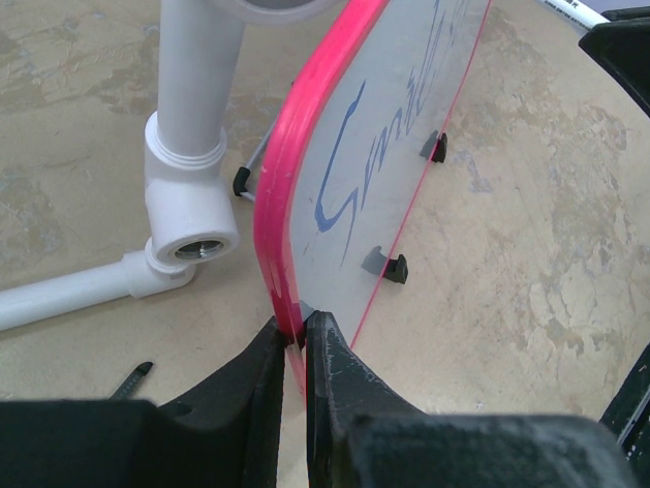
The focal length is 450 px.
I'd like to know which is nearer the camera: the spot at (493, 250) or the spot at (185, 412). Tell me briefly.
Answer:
Looks like the spot at (185, 412).
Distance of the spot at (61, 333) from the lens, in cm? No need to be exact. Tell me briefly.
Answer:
31 cm, roughly.
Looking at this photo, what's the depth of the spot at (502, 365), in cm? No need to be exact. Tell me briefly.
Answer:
Close to 41 cm.
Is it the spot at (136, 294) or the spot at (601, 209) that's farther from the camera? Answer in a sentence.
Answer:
The spot at (601, 209) is farther.
